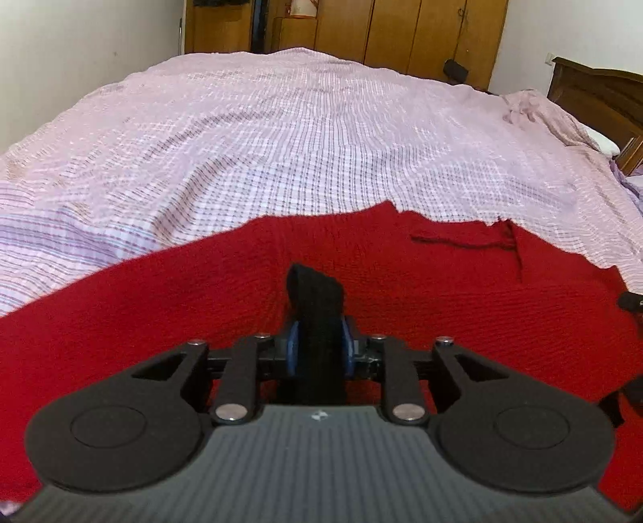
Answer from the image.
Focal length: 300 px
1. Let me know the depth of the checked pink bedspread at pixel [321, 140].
Approx. 370 millimeters.
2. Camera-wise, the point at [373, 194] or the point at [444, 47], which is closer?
The point at [373, 194].
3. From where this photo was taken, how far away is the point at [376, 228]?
Approx. 242 millimeters.
